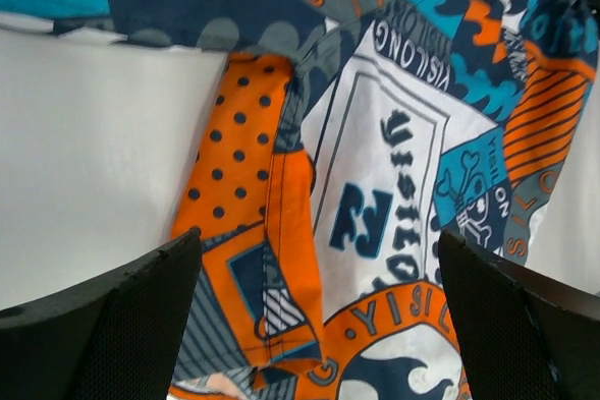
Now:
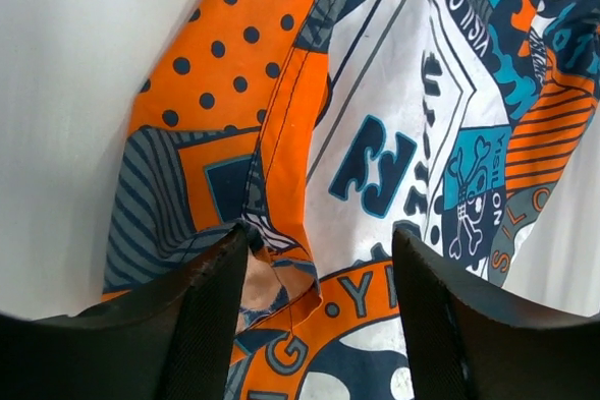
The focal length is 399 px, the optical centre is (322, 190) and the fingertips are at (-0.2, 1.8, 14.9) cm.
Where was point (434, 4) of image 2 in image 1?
[384, 75]
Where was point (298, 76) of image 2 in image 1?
[283, 174]
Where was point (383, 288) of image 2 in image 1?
[387, 311]
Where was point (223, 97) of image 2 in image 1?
[230, 206]
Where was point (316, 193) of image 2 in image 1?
[321, 248]
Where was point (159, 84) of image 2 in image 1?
[182, 212]
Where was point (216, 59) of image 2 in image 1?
[217, 181]
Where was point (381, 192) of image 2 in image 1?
[370, 239]
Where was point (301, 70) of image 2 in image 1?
[283, 169]
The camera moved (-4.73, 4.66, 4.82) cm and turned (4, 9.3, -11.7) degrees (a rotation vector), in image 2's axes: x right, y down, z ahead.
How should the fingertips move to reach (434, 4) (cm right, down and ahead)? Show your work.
In image 1: (384, 75)
Lens distortion: small
With the camera's turn undone = (384, 75) rotated by (-4, -9.3, 11.7) degrees = (337, 114)
Disparity in y = 114 − 4 = 110 px
Pixels from centre = 114 − 190 = -76 px
Depth = (focal length × move down − pixels from centre × move ahead) ÷ disparity = (399 × 4.66 − (-76) × 4.82) ÷ 110 = (1859.34 − (-366.32)) ÷ 110 = 2225.66 ÷ 110 = 20.2 cm
Right of the camera ≈ 5.8 cm
Down from the camera ≈ -9.6 cm
From the fingertips = (right, down, depth) − fingertips = (5.8, -9.6, 20.2) − (-0.2, 1.8, 14.9) = (6.0, -11.4, 5.3) cm
Is that point where the fingertips would close? no
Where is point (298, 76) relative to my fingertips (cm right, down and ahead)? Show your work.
In image 1: (283, 174)
Lens distortion: small
With the camera's turn undone = (283, 174) rotated by (-4, -9.3, 11.7) degrees = (218, 187)
Disparity in y = 187 − 76 = 111 px
Pixels from centre = 187 − 190 = -3 px
Depth = (focal length × move down − pixels from centre × move ahead) ÷ disparity = (399 × 4.66 − (-3) × 4.82) ÷ 111 = (1859.34 − (-14.46)) ÷ 111 = 1873.8 ÷ 111 = 16.9 cm
Right of the camera = (x − centre x) × depth ÷ focal length = (298 − 322) × 16.9 ÷ 399 = -1.0 cm
Down from the camera = (y − centre y) × depth ÷ focal length = (76 − 190) × 16.9 ÷ 399 = -4.8 cm
From the fingertips = (right, down, depth) − fingertips = (-1.0, -4.8, 16.9) − (-0.2, 1.8, 14.9) = (-0.8, -6.6, 2.0) cm
Is that point where the fingertips would close? no
